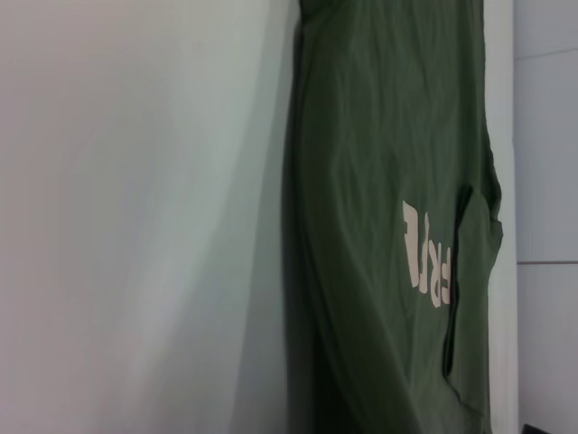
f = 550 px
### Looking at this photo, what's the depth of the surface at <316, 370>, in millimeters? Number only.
227

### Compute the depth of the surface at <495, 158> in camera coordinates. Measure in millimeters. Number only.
731

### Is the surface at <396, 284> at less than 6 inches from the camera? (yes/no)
no

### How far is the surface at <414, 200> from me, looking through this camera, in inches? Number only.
14.0

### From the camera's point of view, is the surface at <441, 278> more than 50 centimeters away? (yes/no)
no

